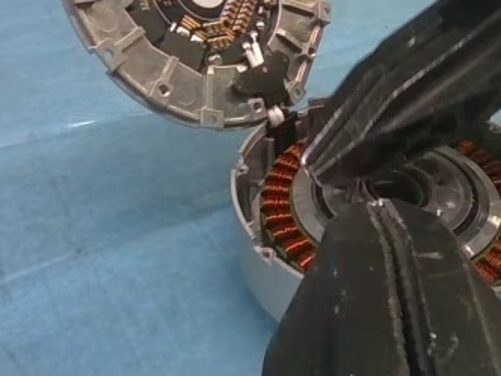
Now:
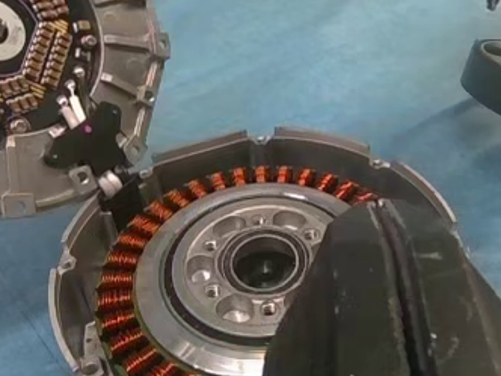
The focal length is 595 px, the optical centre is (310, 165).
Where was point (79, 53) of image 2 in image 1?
[261, 10]
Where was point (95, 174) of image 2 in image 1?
[266, 106]
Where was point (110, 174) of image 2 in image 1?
[277, 108]
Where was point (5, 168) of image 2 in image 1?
[204, 89]
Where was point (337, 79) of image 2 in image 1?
hidden
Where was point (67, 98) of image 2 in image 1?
[250, 44]
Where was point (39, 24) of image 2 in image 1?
out of view
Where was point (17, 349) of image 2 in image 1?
[186, 238]
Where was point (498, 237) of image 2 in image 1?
out of view
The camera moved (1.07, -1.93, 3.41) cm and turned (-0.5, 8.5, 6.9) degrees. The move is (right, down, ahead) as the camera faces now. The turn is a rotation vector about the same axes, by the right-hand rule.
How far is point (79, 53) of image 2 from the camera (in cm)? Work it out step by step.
In image 1: (261, 10)
Lens distortion: small
Without the rotation = (261, 10) rotated by (0.5, -8.5, -6.9) degrees = (151, 13)
Parallax in x = 151 − 79 = 72 px
Pixels from centre = 151 − 310 = -159 px
Depth = (focal length × move right − pixels from centre × move ahead) / parallax = (595 × 1.07 − (-159) × 3.41) / 72 = (636.65 − (-542.19)) / 72 = 1178.84 / 72 = 16.4 cm
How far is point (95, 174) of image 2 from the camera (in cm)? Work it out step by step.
In image 1: (266, 106)
Lens distortion: small
Without the rotation = (266, 106) rotated by (0.5, -8.5, -6.9) degrees = (168, 111)
Parallax in x = 168 − 95 = 73 px
Pixels from centre = 168 − 310 = -142 px
Depth = (focal length × move right − pixels from centre × move ahead) / parallax = (595 × 1.07 − (-142) × 3.41) / 73 = (636.65 − (-484.22)) / 73 = 1120.87 / 73 = 15.4 cm
